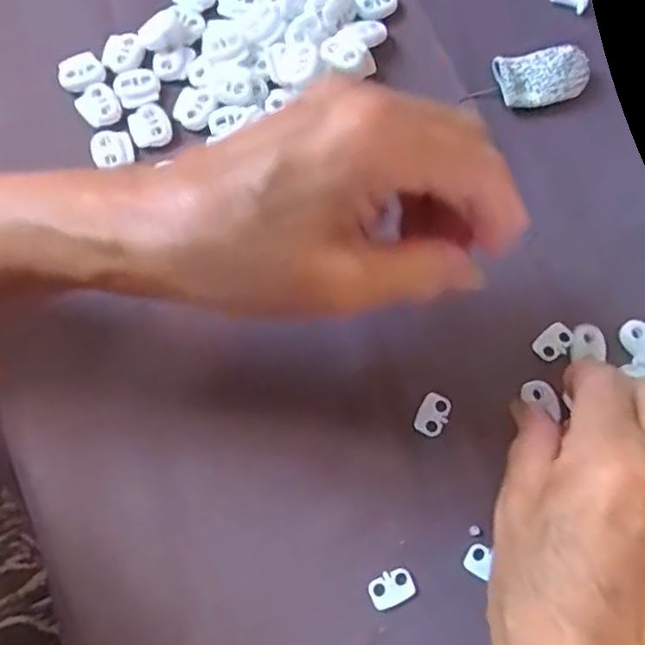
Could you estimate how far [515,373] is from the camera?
0.297m

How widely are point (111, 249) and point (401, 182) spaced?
8.8cm

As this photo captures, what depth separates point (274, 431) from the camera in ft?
0.938

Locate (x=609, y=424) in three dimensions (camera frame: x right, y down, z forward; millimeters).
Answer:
(98, 35, 224)

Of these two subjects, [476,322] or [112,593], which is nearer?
[112,593]

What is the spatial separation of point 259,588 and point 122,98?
24.0 cm

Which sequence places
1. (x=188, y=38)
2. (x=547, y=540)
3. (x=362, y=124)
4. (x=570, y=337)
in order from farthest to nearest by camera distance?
(x=188, y=38) → (x=570, y=337) → (x=547, y=540) → (x=362, y=124)

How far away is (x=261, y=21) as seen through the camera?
12.89 inches

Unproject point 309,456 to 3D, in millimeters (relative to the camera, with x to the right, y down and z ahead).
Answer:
(-5, 58, 286)

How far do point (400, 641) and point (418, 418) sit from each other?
0.092 m

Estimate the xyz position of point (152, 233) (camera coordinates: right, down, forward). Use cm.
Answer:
(-5.0, -2.6, 19.2)

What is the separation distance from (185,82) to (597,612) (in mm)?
289

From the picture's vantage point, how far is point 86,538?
10.68 inches

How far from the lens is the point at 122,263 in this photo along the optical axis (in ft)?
0.637

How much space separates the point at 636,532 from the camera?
0.199 meters

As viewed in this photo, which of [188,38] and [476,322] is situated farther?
[188,38]

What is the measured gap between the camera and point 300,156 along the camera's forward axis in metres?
0.186

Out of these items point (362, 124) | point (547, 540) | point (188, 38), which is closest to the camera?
point (362, 124)

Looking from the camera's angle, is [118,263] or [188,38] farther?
[188,38]

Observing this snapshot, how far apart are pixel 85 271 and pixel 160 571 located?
140 mm

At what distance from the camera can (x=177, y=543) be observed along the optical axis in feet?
0.900

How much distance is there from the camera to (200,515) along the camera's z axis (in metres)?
0.278

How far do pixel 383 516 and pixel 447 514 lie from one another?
0.027m
